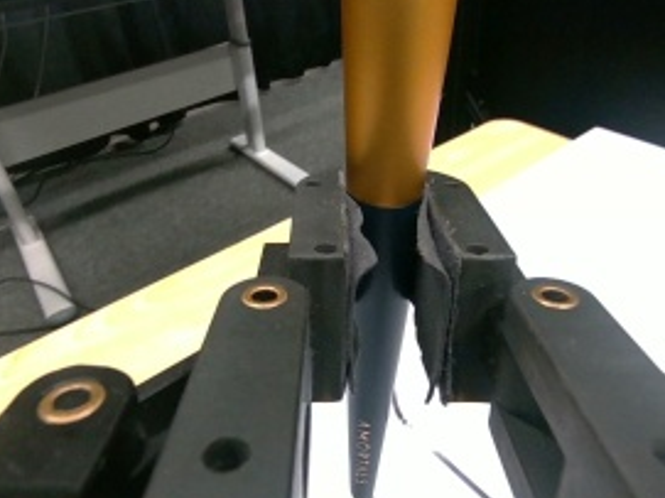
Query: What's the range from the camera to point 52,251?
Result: 150.4 cm
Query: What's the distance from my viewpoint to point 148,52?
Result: 163.3 cm
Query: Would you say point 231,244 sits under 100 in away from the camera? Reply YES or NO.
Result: YES
